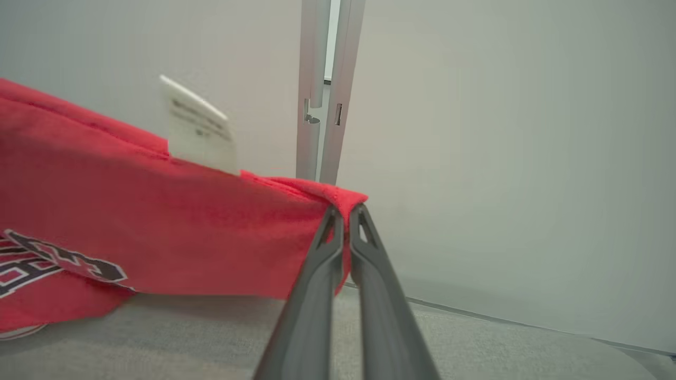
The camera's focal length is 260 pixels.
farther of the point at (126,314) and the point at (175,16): the point at (175,16)
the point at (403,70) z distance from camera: 364 mm
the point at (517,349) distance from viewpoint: 287 mm
